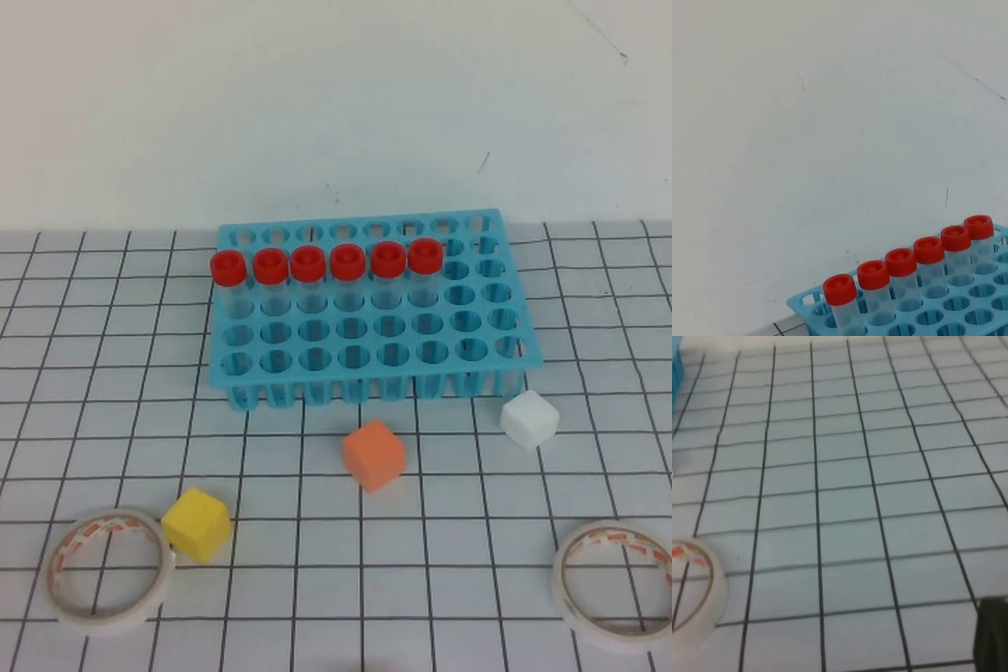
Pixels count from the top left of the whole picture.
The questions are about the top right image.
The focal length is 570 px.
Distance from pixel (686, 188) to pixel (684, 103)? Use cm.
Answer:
9.1 cm
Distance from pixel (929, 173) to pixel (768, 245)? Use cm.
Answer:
22.6 cm
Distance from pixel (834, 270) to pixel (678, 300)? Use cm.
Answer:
18.6 cm
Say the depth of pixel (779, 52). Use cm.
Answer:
62.8 cm
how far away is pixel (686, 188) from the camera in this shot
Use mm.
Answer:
616 mm
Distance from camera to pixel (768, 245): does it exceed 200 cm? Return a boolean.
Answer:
false
